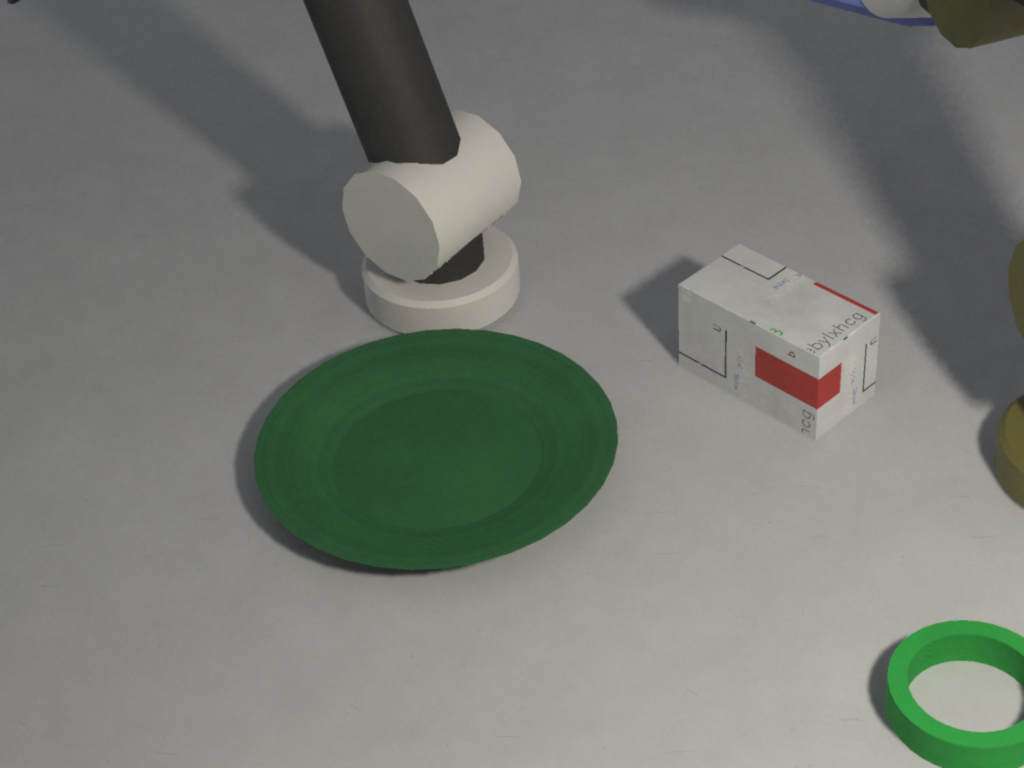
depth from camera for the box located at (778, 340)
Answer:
From the lens, the box located at (778, 340) is about 1.26 m away.
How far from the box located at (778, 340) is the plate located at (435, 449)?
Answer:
The direct distance between the plate located at (435, 449) and the box located at (778, 340) works out to 0.25 m.
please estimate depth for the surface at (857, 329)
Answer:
The z-distance from the camera to the surface at (857, 329) is 1.26 m.
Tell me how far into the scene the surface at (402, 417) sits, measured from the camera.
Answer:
The z-distance from the camera to the surface at (402, 417) is 1.33 m.
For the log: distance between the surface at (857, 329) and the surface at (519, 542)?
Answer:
The surface at (857, 329) and the surface at (519, 542) are 0.28 m apart.
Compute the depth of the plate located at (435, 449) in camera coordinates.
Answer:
The camera is separated from the plate located at (435, 449) by 1.30 m.
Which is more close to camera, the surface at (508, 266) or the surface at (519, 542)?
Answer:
Comparing how far the surface at (508, 266) and the surface at (519, 542) are from the camera, the nearer is the surface at (519, 542).
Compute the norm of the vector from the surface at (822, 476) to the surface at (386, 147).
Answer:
The distance from the surface at (822, 476) to the surface at (386, 147) is 0.40 m.
